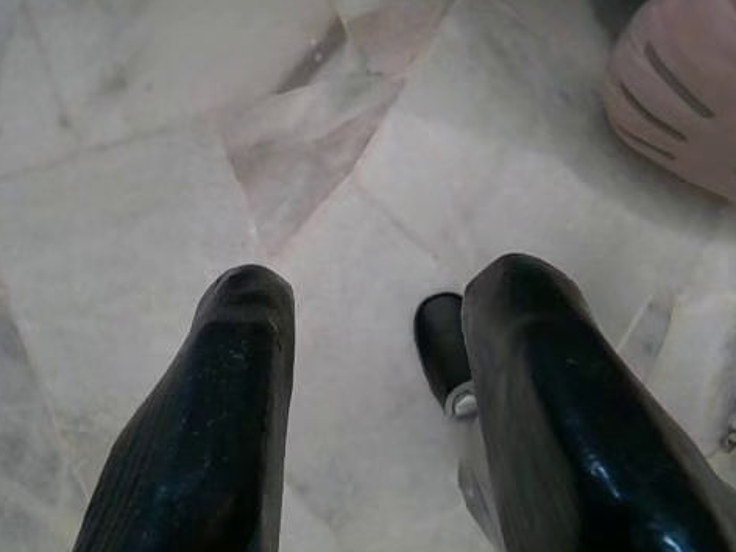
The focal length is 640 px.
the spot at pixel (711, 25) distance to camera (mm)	434
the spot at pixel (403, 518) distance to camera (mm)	660
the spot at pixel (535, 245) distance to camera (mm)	656
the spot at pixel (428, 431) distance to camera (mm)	657
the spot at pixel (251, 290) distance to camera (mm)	82
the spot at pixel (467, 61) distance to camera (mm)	666
